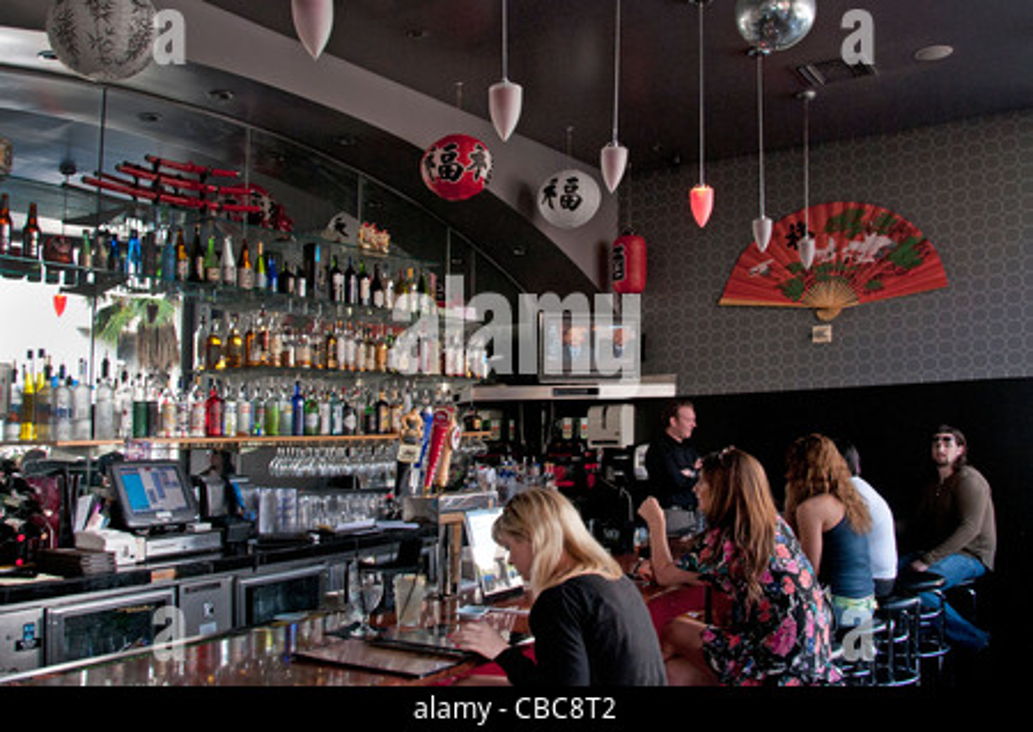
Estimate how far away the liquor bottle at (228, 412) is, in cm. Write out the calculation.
Opposite edges: (228, 388), (228, 436)
Real size ≈ 29.2 cm
Size in pixels = 436 - 388 = 48 px
Focal length ≈ 930 px
Depth = focal length · real size / size in pixels = 930 · 29.2 / 48 = 565.8 cm
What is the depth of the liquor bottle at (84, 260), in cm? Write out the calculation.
Opposite edges: (86, 229), (84, 284)
Real size ≈ 29.1 cm
Size in pixels = √((86 - 84)² + (284 - 229)²) = 55 px
Depth = focal length · real size / size in pixels = 930 · 29.1 / 55 = 492.1 cm
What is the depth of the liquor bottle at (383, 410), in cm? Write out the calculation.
Opposite edges: (381, 391), (383, 433)
Real size ≈ 30.9 cm
Size in pixels = √((383 - 381)² + (433 - 391)²) = 42 px
Depth = focal length · real size / size in pixels = 930 · 30.9 / 42 = 684.2 cm
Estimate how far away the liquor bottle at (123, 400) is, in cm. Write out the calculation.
Opposite edges: (124, 369), (123, 440)
Real size ≈ 39.0 cm
Size in pixels = √((124 - 123)² + (440 - 369)²) = 71 px
Depth = focal length · real size / size in pixels = 930 · 39.0 / 71 = 510.8 cm
